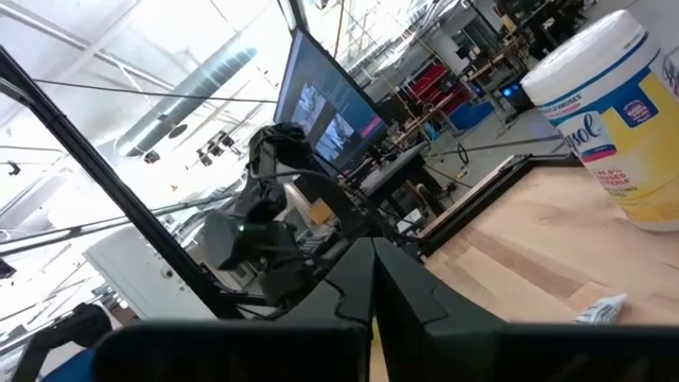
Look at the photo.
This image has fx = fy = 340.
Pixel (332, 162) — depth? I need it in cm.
approx. 144.1 centimeters

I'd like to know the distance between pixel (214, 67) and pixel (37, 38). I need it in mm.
approx. 1607 millimeters

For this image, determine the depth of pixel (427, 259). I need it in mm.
approx. 753 millimeters

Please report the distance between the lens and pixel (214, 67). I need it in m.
approx. 3.794 meters

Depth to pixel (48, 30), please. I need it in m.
approx. 2.394 meters

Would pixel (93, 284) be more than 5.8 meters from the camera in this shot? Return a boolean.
false

